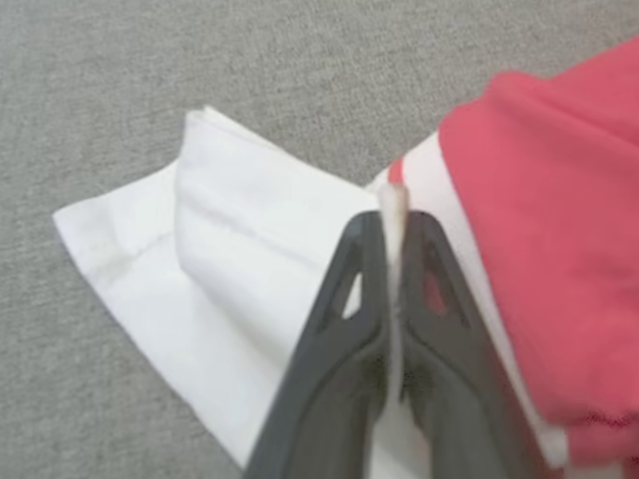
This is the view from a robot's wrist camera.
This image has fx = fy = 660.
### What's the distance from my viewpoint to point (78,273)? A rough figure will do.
6 inches or so.

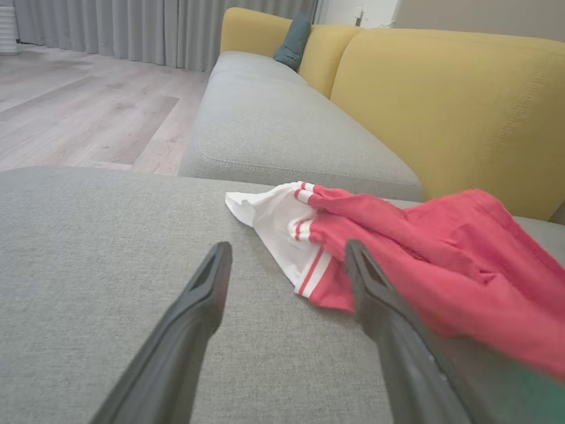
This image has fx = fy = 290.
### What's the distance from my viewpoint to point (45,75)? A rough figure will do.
80 inches or so.

